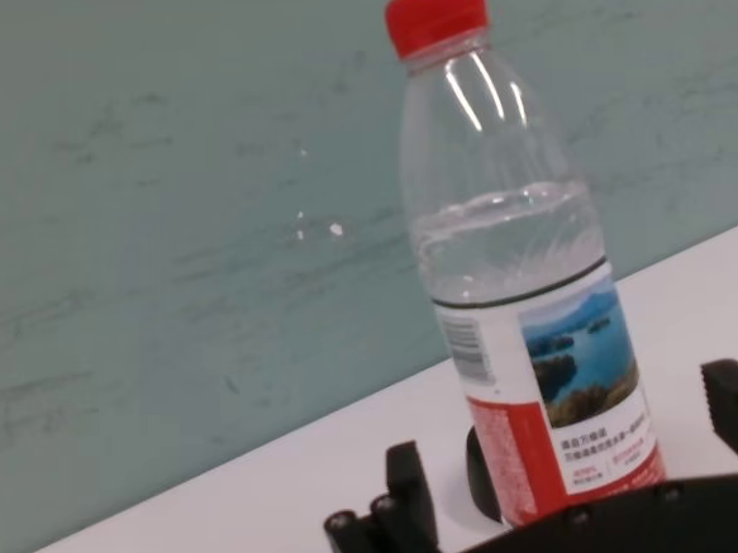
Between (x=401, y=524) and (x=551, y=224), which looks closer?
(x=401, y=524)

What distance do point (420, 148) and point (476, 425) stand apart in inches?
4.00

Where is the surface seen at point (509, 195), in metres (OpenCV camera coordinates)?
(0.044, -0.025, 0.236)

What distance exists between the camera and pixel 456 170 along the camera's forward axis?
0.800ft

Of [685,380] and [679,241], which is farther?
[679,241]

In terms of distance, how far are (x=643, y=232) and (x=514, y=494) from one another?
43.8 centimetres

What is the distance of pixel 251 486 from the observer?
47.5 cm

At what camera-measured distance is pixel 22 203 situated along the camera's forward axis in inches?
18.27

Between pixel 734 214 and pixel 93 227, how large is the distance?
1.779 feet

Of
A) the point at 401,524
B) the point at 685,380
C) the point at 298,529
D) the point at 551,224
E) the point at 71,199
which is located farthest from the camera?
the point at 71,199

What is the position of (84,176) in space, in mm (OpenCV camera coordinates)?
(-174, -61, 476)

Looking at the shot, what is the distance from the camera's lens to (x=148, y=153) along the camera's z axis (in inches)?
19.26

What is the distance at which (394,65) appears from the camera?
54.8 cm

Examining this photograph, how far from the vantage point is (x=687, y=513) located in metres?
0.131

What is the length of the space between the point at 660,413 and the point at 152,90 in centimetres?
35.8

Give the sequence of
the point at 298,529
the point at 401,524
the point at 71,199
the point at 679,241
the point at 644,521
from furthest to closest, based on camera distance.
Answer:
the point at 679,241 → the point at 71,199 → the point at 298,529 → the point at 401,524 → the point at 644,521

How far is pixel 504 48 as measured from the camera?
58.1cm

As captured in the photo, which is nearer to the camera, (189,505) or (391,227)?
(189,505)

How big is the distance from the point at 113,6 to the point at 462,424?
0.332 m

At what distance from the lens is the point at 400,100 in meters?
0.552

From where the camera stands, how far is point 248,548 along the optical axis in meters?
0.403

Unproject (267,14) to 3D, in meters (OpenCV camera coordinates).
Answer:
(-0.067, -0.173, 0.510)

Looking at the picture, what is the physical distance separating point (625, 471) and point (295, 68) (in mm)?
364
